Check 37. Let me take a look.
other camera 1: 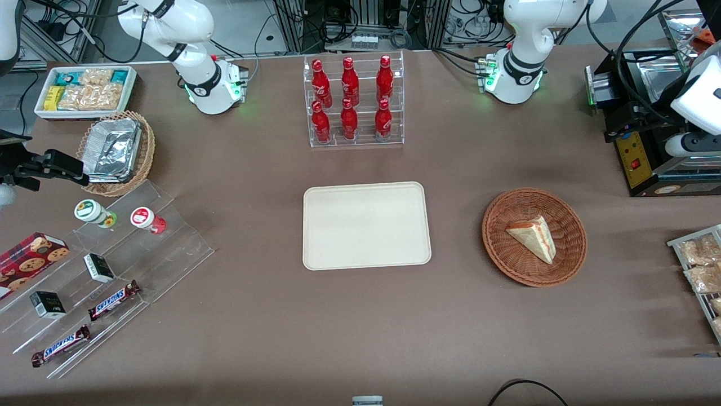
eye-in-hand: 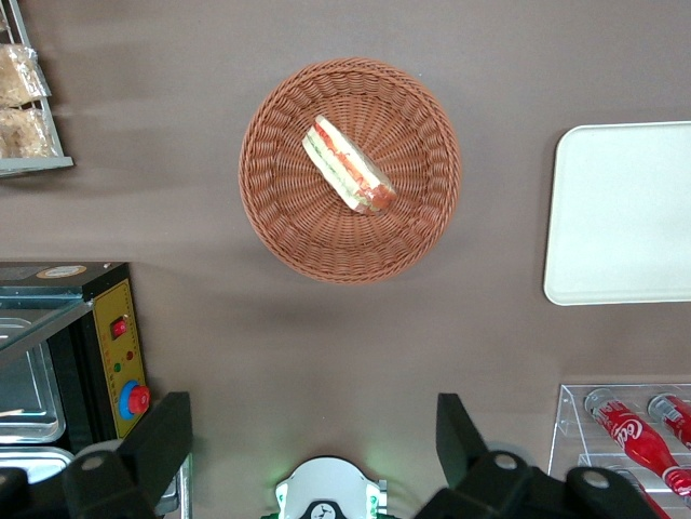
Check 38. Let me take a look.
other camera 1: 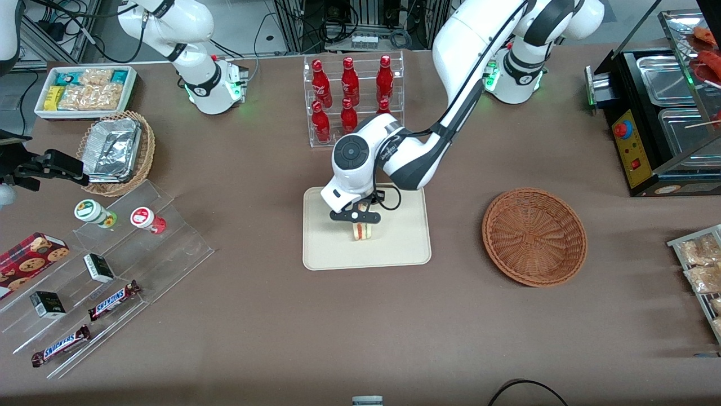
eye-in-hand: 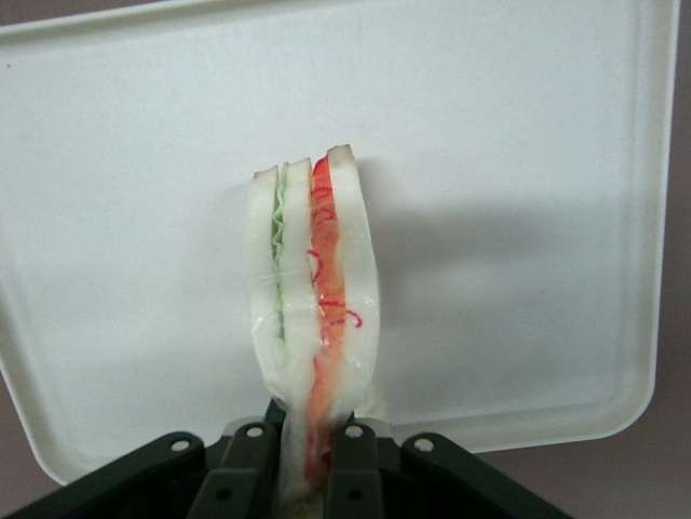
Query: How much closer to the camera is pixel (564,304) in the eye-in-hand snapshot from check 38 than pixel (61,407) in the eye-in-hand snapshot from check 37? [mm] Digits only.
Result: 347
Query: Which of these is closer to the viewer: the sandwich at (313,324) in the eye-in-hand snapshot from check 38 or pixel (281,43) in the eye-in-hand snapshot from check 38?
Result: sandwich at (313,324) in the eye-in-hand snapshot from check 38
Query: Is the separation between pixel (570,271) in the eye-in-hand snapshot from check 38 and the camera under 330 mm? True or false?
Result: True.
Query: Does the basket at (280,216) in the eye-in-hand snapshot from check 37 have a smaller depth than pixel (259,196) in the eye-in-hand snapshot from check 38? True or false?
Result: False.
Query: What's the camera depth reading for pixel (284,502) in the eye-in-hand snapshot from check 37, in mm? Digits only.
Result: 708
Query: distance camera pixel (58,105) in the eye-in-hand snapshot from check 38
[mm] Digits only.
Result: 216
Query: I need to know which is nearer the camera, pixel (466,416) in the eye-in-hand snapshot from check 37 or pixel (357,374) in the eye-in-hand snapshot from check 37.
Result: pixel (466,416) in the eye-in-hand snapshot from check 37
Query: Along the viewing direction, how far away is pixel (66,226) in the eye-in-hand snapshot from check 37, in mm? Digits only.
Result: 636
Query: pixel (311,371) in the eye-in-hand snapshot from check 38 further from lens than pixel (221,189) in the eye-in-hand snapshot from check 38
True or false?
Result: False.
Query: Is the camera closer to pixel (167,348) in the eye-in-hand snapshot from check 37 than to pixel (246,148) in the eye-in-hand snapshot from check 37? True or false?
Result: False.
